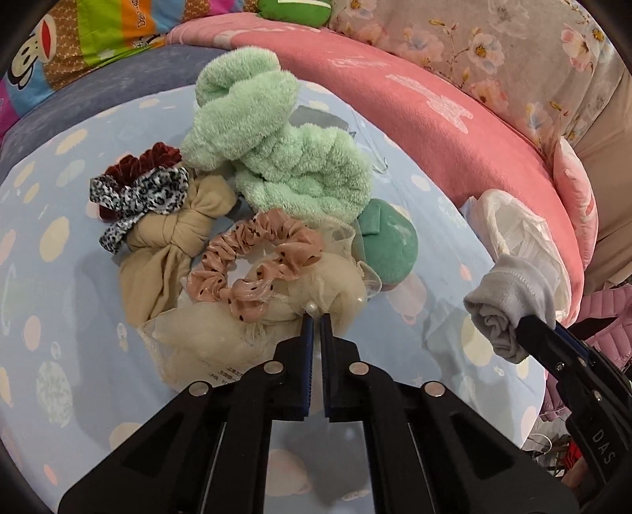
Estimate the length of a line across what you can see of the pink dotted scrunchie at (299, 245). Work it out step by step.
Real size ≈ 6.2 cm
Opposite edges: (212, 301), (296, 219)
Size in the image = sqrt((296 - 212)^2 + (301 - 219)^2) = 117 px
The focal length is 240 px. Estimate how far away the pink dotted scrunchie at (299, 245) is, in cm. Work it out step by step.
Depth = focal length * real size / size in the image = 240 * 6.2 / 117 = 12.7 cm
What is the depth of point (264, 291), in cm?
10.7
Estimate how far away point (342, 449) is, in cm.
11.9
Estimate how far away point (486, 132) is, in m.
0.455
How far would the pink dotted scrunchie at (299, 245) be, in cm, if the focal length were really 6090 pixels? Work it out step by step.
Depth = focal length * real size / size in the image = 6090 * 6.2 / 117 = 322.7 cm
